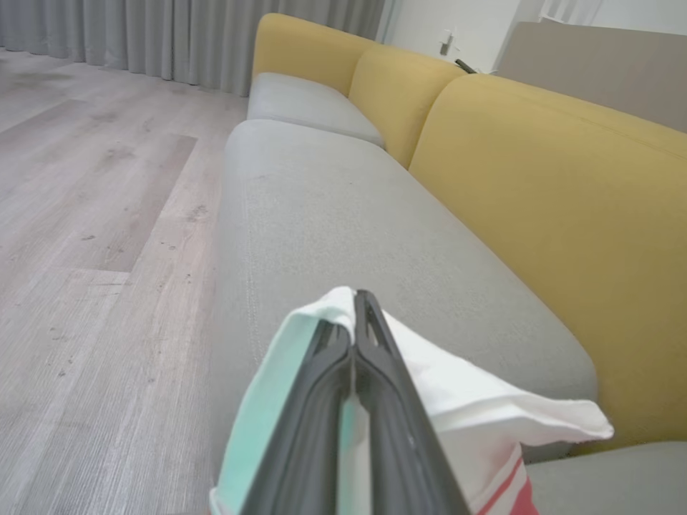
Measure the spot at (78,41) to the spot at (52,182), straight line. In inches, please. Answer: Looks like 86.2 inches.
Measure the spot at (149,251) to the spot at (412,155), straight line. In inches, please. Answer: Looks like 39.7 inches.
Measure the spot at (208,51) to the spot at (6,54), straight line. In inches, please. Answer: Looks like 53.4 inches.
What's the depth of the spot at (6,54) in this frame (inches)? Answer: I'd say 92.9 inches.
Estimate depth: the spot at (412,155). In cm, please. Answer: Depth: 141.9 centimetres.
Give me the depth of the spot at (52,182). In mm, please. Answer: 1193 millimetres, roughly.
